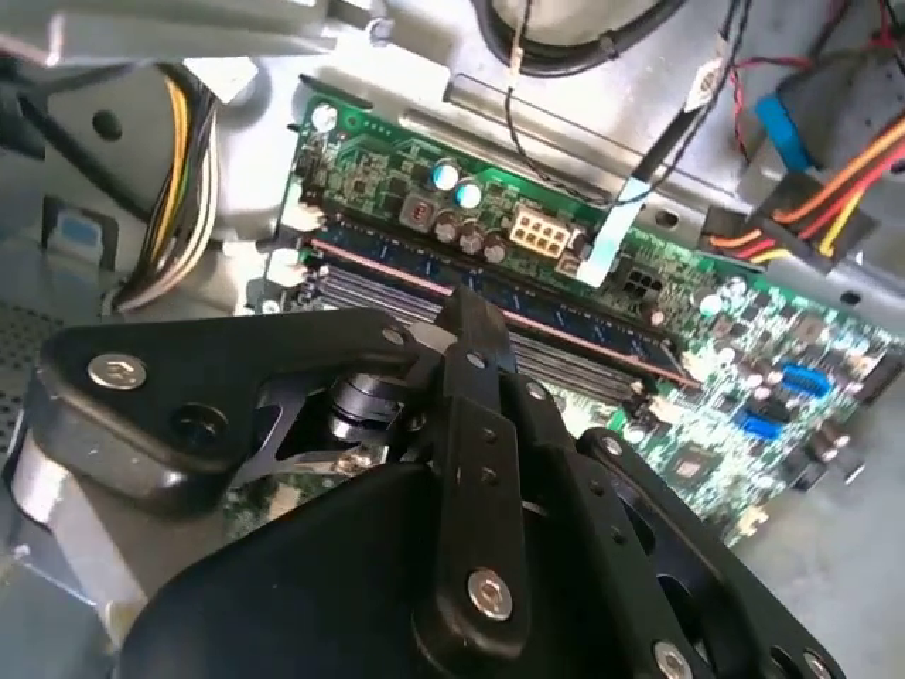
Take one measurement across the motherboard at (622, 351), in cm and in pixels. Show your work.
Physical span ≈ 24.7 cm
Edges: (286, 197), (862, 462)
Span in the image = sqrt((862 - 286)^2 + (462 - 197)^2) = 634 px
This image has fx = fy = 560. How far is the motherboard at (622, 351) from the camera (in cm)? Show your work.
Distance = focal length * physical span / span in the image = 560 * 24.7 / 634 = 21.8 cm
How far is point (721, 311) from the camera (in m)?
0.21
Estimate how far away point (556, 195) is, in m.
0.19
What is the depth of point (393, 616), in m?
0.06
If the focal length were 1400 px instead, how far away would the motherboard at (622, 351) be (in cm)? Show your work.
Distance = focal length * physical span / span in the image = 1400 * 24.7 / 634 = 54.5 cm
